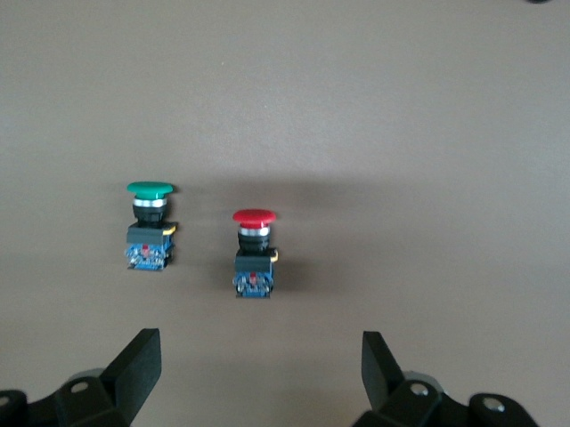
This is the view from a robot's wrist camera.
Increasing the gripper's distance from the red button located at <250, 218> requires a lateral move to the right.
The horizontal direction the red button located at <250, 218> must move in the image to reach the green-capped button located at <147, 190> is left.
